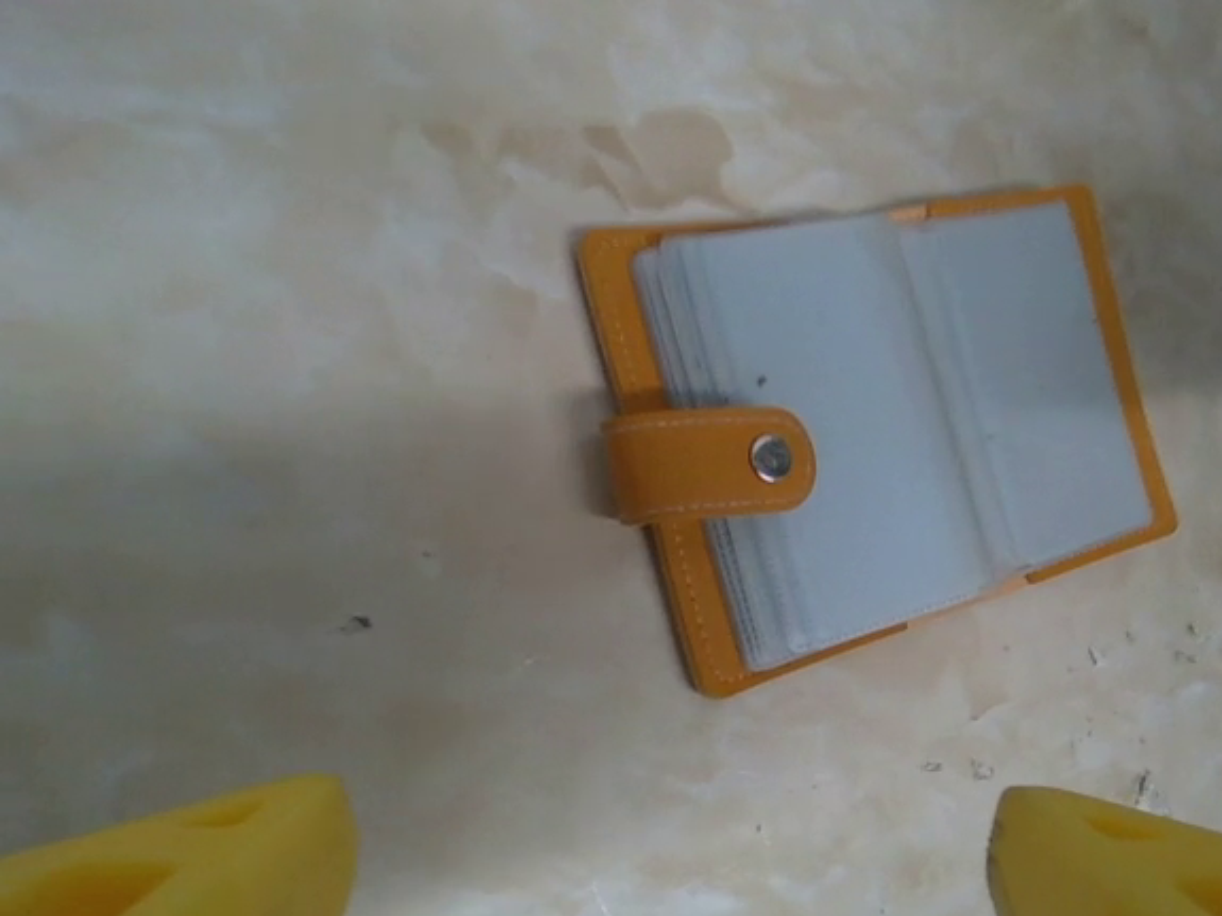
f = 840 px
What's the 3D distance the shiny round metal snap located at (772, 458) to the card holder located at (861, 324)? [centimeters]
5.2 cm
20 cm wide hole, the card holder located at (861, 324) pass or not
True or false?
true
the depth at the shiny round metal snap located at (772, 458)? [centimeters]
16.7 cm
